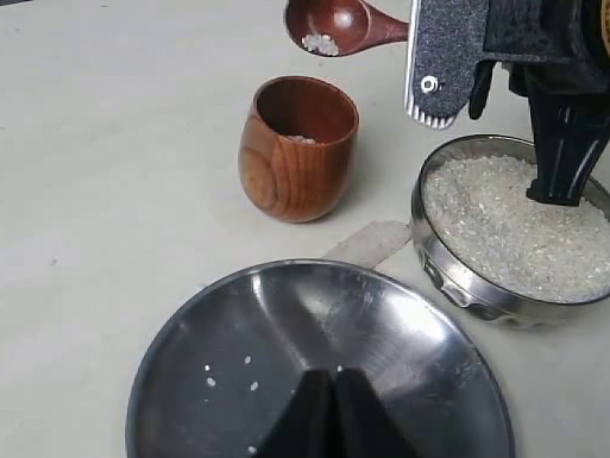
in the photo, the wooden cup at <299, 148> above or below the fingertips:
above
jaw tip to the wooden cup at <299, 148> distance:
24 cm
